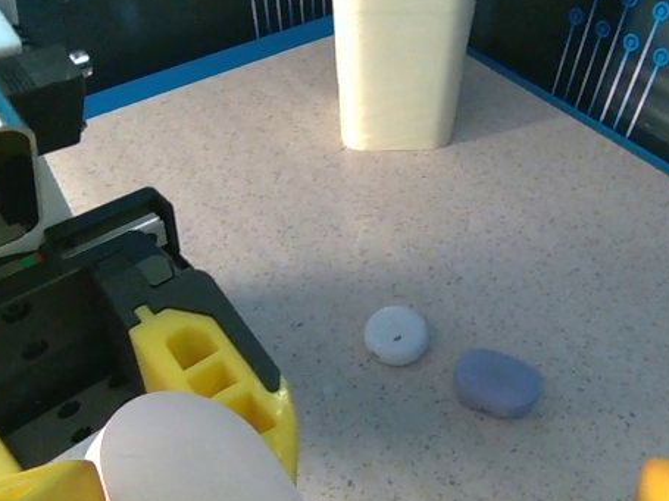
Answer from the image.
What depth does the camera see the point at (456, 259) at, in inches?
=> about 19.9in
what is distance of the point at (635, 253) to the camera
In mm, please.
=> about 503mm
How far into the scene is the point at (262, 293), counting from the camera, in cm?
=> about 49.0cm
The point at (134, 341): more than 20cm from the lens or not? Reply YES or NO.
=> NO
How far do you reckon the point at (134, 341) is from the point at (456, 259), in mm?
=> about 398mm
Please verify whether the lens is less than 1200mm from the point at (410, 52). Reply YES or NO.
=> YES
